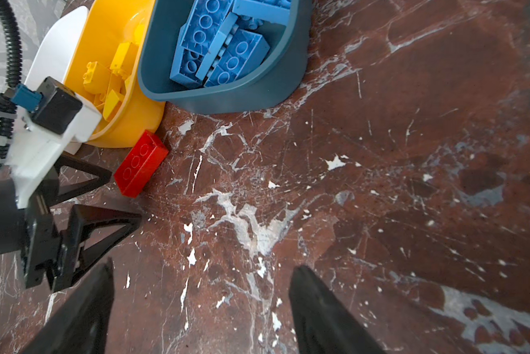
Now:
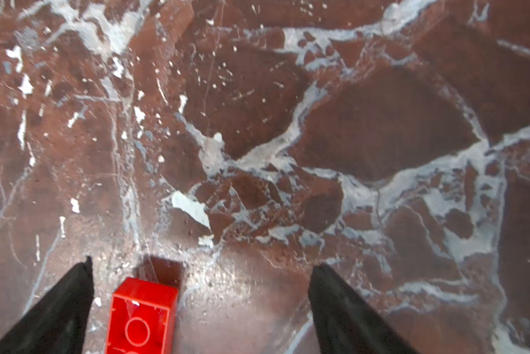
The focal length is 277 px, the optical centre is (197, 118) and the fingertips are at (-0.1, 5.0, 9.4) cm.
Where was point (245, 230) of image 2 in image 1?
out of view
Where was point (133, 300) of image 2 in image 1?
out of view
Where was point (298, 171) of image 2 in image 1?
out of view
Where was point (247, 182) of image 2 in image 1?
out of view
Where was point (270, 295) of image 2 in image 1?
out of view
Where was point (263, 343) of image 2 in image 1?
out of view
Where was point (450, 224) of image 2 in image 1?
out of view
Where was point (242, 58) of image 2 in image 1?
[388, 303]
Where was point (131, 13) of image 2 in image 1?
[277, 221]
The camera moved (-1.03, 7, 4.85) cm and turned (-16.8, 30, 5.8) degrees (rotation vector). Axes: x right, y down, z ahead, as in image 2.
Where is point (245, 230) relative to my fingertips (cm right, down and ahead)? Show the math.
Match in image 1: out of view, so can't triangulate
Depth ≈ 15.7 cm
Right of the camera ≈ 2.7 cm
Down from the camera ≈ 5.9 cm
Offset = (right, down, depth) - fingertips = (2.7, 5.9, 15.7) - (-0.1, 5.0, 9.4) = (2.8, 0.9, 6.3) cm
Between the fingers? no
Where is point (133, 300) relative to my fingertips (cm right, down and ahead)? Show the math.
Match in image 1: out of view, so can't triangulate
Depth ≈ 14.1 cm
Right of the camera ≈ -3.2 cm
Down from the camera ≈ 8.6 cm
Offset = (right, down, depth) - fingertips = (-3.2, 8.6, 14.1) - (-0.1, 5.0, 9.4) = (-3.1, 3.6, 4.7) cm
Between the fingers? no
